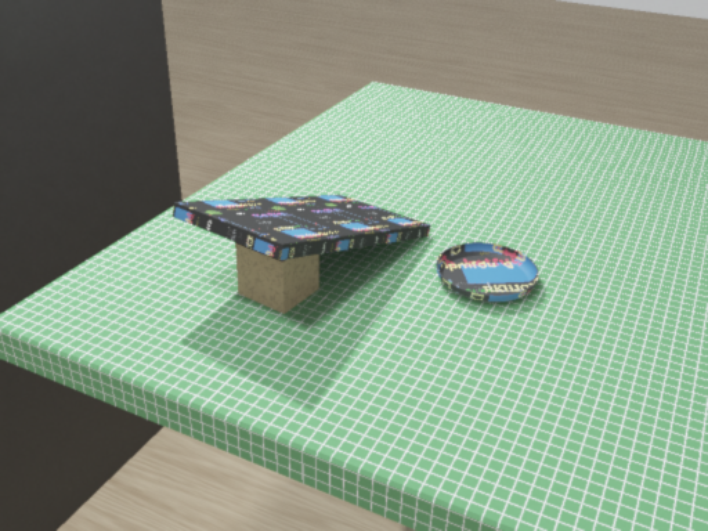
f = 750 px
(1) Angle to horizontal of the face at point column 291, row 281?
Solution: approximately 90 degrees
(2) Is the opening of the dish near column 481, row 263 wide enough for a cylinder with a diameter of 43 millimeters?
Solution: yep
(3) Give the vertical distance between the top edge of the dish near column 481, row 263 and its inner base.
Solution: approximately 9 millimeters
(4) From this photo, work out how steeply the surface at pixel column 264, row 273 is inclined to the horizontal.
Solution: approximately 90 degrees
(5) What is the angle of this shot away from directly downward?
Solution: approximately 59 degrees
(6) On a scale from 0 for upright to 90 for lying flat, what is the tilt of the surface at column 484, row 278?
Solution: approximately 90 degrees
